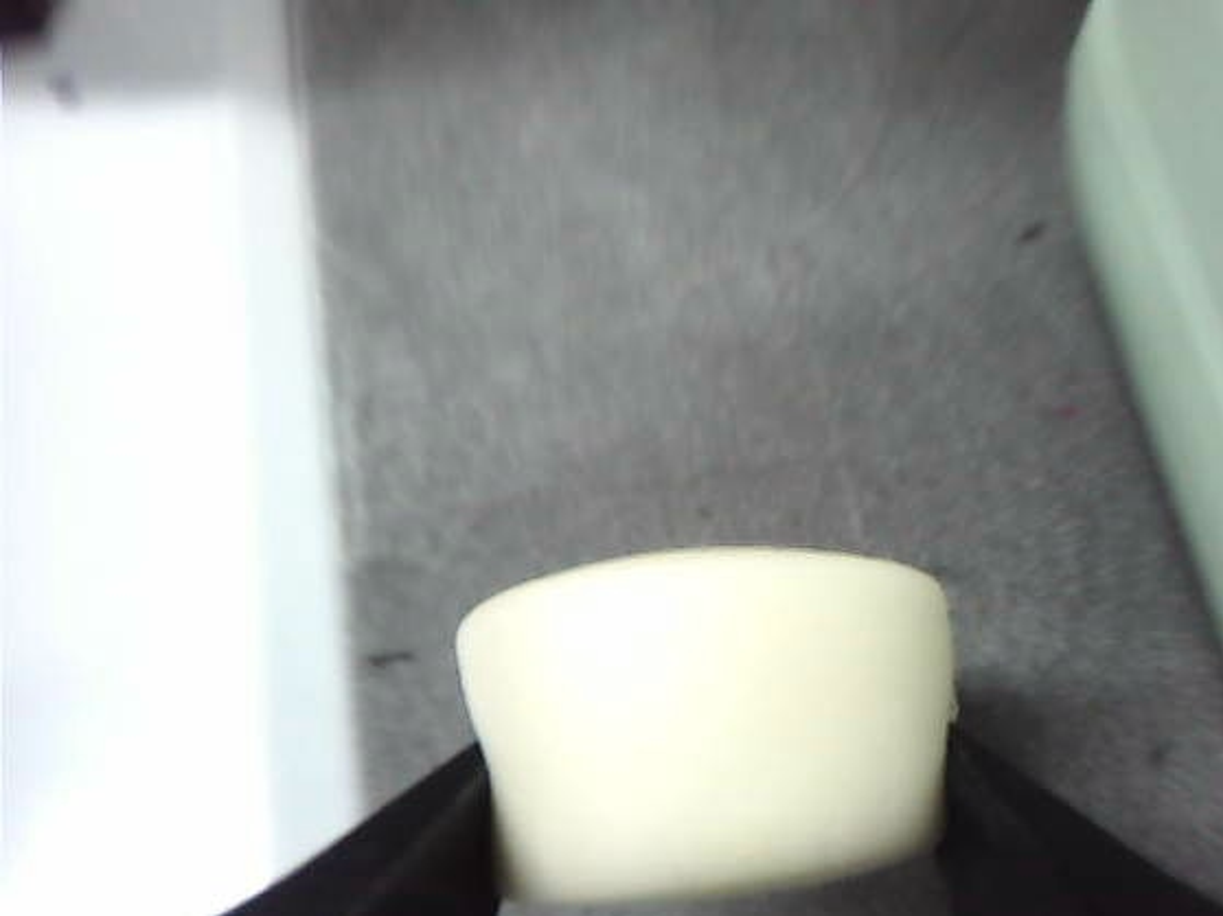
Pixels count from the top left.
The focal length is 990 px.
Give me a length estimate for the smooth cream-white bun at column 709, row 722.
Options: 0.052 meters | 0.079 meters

0.052 meters

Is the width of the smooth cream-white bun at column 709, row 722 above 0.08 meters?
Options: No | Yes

No

